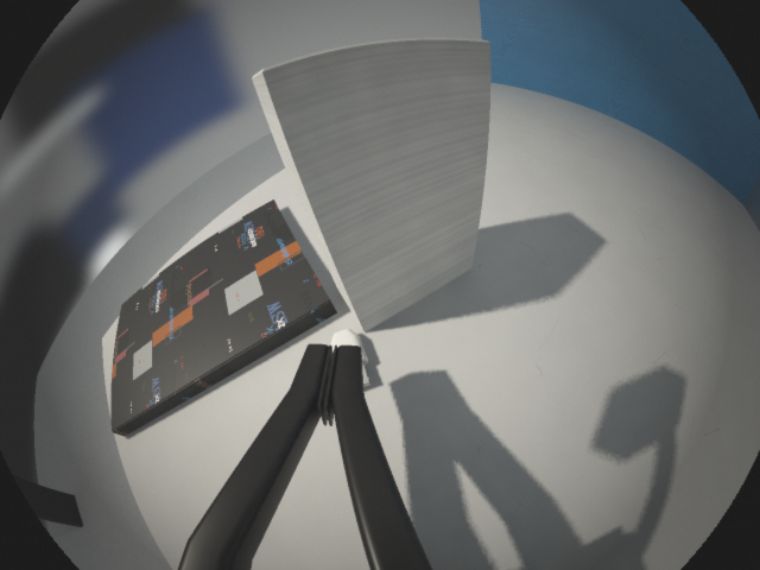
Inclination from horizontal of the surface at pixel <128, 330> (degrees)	0 degrees
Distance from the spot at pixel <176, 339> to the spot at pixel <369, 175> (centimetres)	17.8 centimetres
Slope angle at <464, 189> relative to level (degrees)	90 degrees
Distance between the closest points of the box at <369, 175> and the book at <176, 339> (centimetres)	0.8 centimetres
